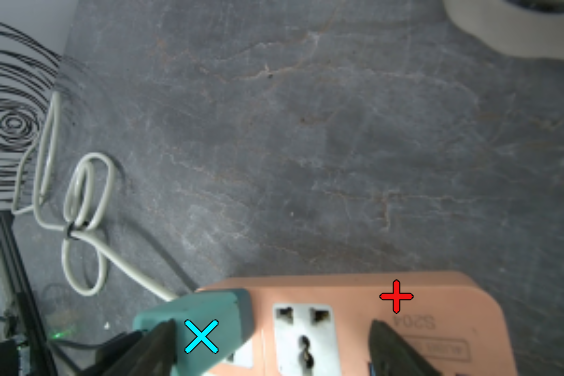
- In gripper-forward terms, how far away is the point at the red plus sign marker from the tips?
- 0.8 centimeters.
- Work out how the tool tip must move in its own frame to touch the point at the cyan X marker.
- 3.2 centimeters left, 0.5 centimeters down, 0.2 centimeters forward.
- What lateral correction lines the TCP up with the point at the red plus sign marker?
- 5.1 centimeters right.
